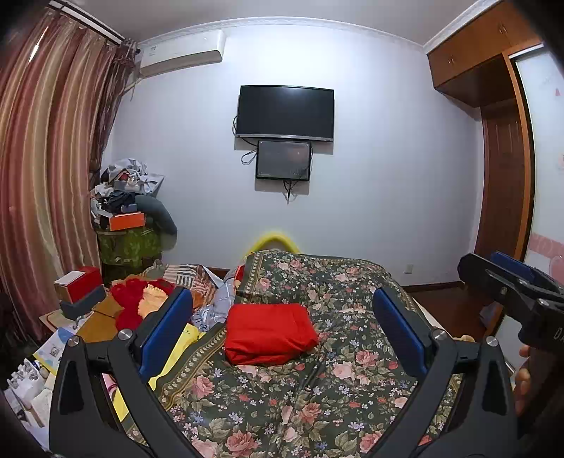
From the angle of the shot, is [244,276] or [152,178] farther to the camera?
[152,178]

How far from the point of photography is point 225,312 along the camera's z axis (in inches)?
25.93

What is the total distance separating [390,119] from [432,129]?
1.566ft

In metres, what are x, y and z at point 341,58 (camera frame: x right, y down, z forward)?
(0.495, -1.416, 1.359)

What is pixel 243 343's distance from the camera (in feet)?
1.533

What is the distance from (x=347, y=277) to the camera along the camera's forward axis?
0.879 meters

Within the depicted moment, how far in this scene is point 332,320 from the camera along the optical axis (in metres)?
0.609

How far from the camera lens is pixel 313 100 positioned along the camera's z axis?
140.1 centimetres

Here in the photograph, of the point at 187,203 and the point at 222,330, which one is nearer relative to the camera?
the point at 222,330

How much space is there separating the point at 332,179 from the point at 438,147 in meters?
1.109

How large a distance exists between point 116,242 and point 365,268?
1590 millimetres

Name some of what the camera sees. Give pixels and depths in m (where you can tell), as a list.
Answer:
- curtain (42, 176)
- red box (79, 283)
- wardrobe (500, 141)
- cluttered stand (130, 218): 1.199 m
- red garment (269, 333): 0.514 m
- floral bedspread (317, 405): 0.310 m

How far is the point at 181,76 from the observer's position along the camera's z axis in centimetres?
139.9

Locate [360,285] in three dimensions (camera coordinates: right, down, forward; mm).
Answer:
(307, 230, 794)

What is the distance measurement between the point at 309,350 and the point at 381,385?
21.9cm

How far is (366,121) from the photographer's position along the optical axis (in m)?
1.484

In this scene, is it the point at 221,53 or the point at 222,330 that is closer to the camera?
the point at 222,330

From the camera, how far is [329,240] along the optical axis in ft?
5.550
